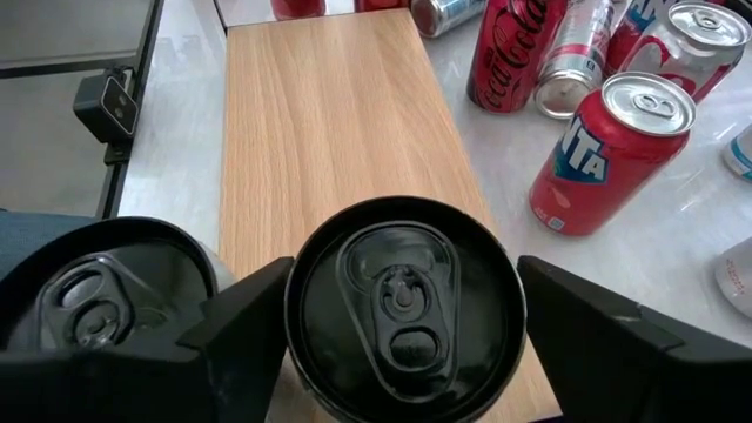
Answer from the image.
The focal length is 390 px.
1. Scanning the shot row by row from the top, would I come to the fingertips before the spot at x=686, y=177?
No.
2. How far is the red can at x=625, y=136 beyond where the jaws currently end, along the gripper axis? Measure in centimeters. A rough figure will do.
Along the gripper's pointing direction, the red can at x=625, y=136 lies ahead of the fingertips by 13 cm.
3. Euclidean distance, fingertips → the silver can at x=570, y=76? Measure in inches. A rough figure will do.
Distance from the claw tips to the silver can at x=570, y=76 is estimated at 13 in.
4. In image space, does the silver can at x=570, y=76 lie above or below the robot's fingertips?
In the image, the silver can at x=570, y=76 is above the robot's fingertips.
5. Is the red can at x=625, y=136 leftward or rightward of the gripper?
Horizontally, the red can at x=625, y=136 is offset from the gripper to the right.
